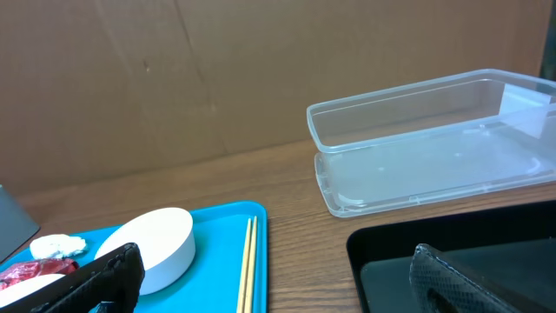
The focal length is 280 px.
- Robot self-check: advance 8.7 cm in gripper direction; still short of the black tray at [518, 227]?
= yes
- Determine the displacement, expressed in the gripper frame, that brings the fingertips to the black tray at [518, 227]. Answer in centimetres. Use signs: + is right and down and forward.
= (24.4, 11.2, 15.6)
